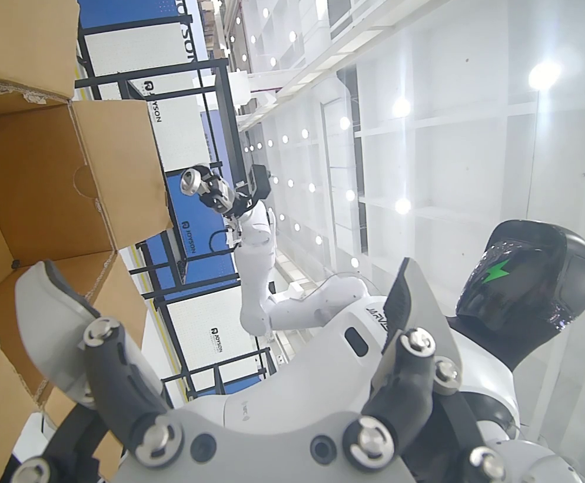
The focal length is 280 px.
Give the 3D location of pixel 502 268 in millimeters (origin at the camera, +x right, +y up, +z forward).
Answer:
(364, -47, 508)

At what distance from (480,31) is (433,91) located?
74.0 cm

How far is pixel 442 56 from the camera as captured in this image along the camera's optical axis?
10.621 feet

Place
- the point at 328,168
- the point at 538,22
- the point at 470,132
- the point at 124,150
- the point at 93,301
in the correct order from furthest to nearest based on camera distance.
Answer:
the point at 328,168 → the point at 470,132 → the point at 538,22 → the point at 124,150 → the point at 93,301

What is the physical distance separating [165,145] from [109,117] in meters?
2.803

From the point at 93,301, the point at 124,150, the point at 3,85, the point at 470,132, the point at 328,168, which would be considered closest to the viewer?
the point at 3,85

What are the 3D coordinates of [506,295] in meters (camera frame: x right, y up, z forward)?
(0.360, -0.090, 0.490)

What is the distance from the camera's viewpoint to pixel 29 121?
0.337 metres

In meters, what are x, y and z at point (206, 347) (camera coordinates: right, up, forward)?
(-1.131, -1.400, 3.599)

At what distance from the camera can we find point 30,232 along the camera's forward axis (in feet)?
1.241

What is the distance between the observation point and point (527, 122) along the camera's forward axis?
2664 mm

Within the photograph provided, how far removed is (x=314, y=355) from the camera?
1.678ft

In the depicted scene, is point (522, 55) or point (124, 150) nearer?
point (124, 150)

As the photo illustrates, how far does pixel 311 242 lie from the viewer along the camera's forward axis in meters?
6.811

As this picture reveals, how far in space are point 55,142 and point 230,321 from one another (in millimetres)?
3483

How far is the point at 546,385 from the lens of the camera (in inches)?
105.35

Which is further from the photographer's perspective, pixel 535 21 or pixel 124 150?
pixel 535 21

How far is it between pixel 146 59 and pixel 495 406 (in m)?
3.387

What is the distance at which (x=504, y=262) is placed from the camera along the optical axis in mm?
509

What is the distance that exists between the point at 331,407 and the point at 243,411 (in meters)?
0.157

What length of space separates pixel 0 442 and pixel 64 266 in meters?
0.314

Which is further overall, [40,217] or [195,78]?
[195,78]

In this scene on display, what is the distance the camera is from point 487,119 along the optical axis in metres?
2.994
